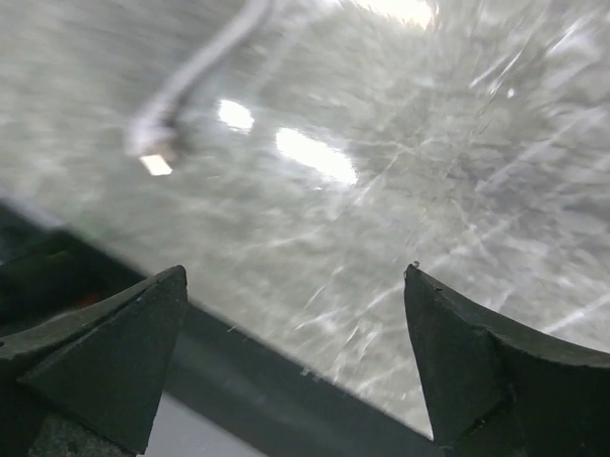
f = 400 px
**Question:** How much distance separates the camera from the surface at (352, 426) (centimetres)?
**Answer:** 34.1

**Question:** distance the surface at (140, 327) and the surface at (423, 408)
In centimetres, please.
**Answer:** 27.4

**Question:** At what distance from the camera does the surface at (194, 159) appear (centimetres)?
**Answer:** 30.7

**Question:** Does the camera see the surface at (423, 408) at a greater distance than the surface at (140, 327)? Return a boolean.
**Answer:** True

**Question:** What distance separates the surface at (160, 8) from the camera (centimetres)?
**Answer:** 27.5

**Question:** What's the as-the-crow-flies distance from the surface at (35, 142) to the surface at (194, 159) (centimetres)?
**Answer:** 16.2

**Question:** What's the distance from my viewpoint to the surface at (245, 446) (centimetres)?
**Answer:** 38.9

